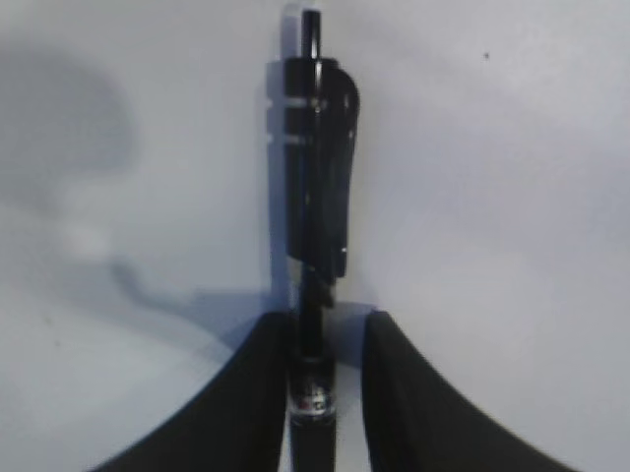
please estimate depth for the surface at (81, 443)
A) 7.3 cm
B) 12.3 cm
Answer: B) 12.3 cm
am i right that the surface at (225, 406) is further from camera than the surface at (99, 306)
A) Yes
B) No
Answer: B) No
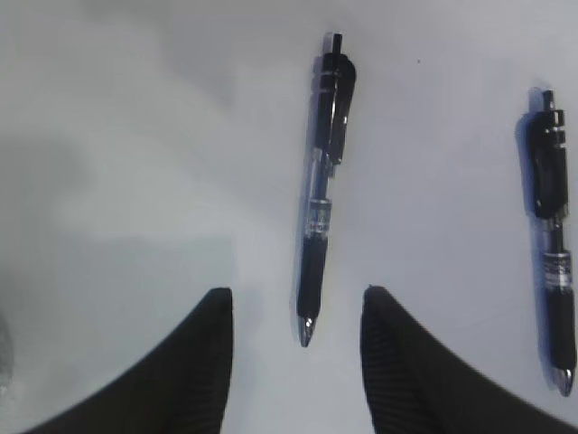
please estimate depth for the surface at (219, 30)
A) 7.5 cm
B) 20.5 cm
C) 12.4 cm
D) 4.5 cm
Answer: B) 20.5 cm
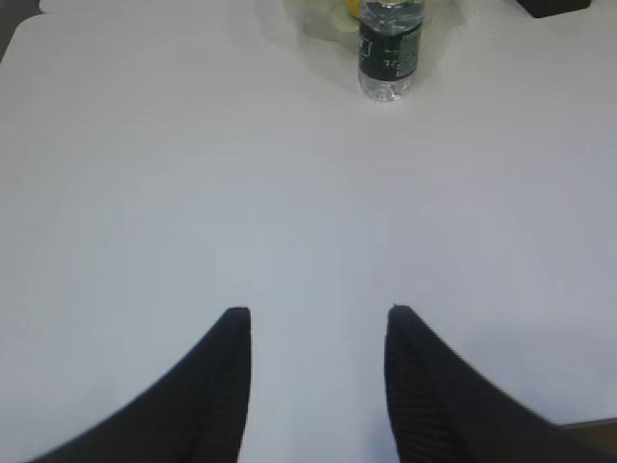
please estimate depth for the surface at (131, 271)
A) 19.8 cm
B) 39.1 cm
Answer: B) 39.1 cm
